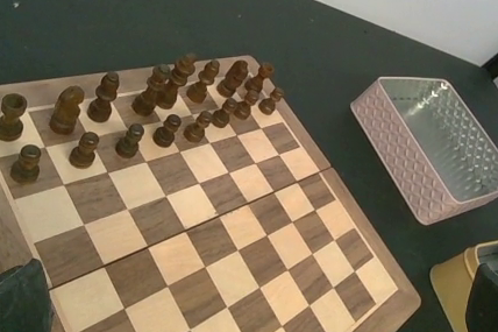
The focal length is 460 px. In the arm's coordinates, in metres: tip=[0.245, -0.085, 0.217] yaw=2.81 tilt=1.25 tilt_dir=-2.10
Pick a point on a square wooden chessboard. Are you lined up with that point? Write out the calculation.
Square wooden chessboard: pixel (221, 277)
Where the gripper would land, going straight down: below the image
Offset right in the image ≈ 0.077 m
Offset up in the image ≈ 0.098 m
Image right, in the arm's axes = (cos(yaw), sin(yaw)) = (cos(2.81), sin(2.81)) = (-0.946, 0.326)
Image up, in the arm's axes = (-sin(yaw), cos(yaw)) = (-0.326, -0.946)
Move = offset right × image right + offset up × image up = 0.077 × (-0.946, 0.326) + 0.098 × (-0.326, -0.946) = (-0.105, -0.068) m
Goal = tip + move = (0.245, -0.085) + (-0.105, -0.068) = (0.140, -0.153) m
Length of the move = √((-0.105)² + (-0.068)²) = 0.125 m
Lined up (within 0.02 m)? 0.125 ≥ 0.02, so no
